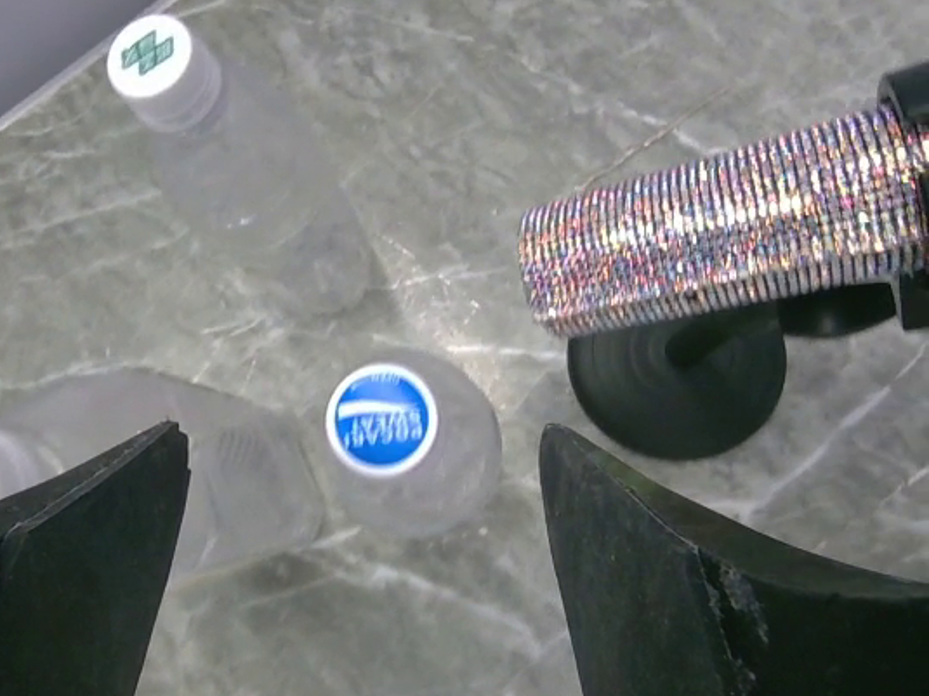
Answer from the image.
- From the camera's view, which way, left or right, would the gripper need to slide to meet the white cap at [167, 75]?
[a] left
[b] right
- a
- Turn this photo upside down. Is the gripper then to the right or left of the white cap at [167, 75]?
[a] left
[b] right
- a
